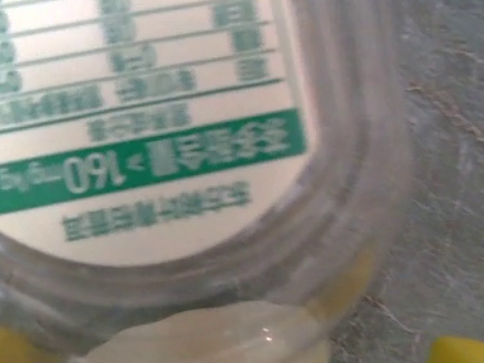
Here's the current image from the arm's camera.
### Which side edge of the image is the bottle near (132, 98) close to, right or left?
Left

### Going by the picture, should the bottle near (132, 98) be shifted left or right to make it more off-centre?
Left

